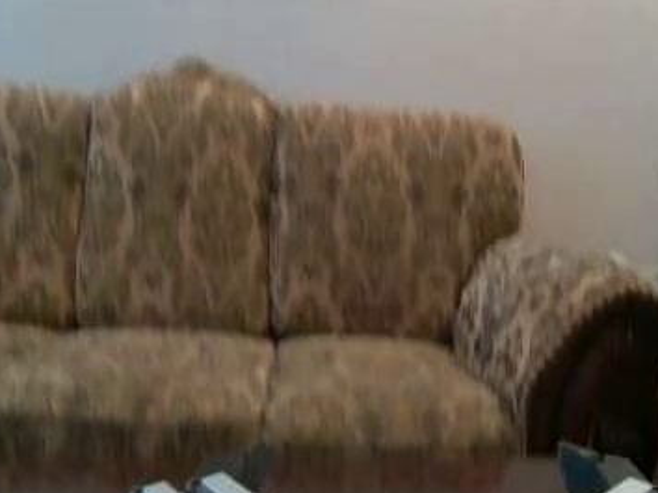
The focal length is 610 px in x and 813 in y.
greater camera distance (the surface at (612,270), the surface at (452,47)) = The surface at (452,47).
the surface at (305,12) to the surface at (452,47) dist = 0.51 m.
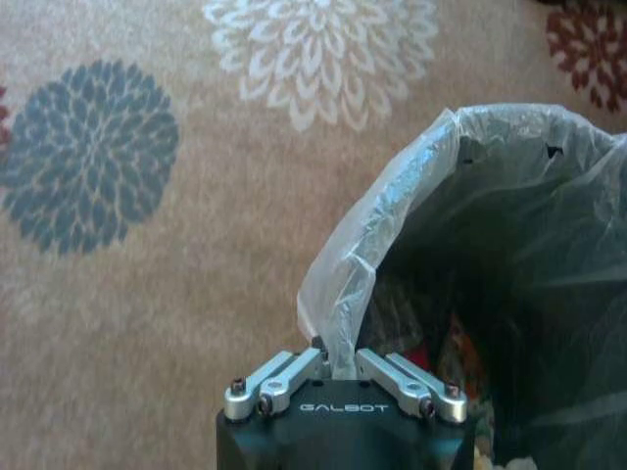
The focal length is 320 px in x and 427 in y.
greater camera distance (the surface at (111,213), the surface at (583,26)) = The surface at (583,26).
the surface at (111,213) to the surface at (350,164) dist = 0.41 m.
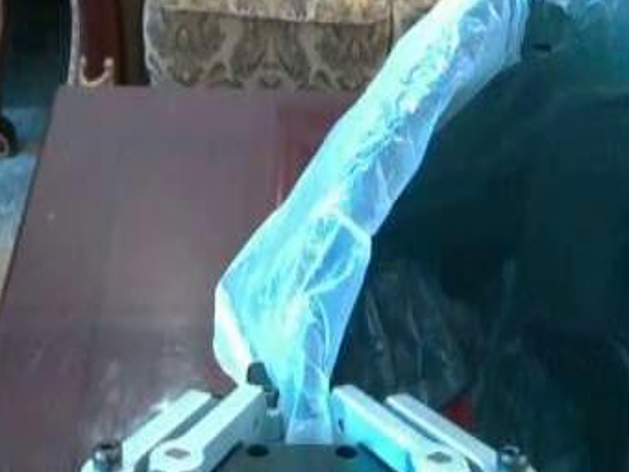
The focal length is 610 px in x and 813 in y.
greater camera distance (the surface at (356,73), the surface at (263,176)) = The surface at (356,73).
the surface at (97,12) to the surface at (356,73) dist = 0.56 m.
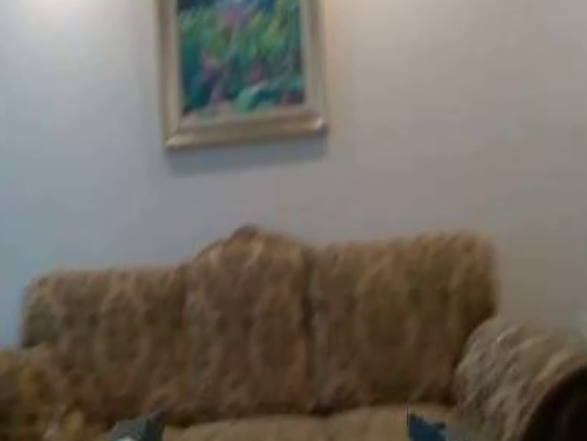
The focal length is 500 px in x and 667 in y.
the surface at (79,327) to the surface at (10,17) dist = 1.28 m.
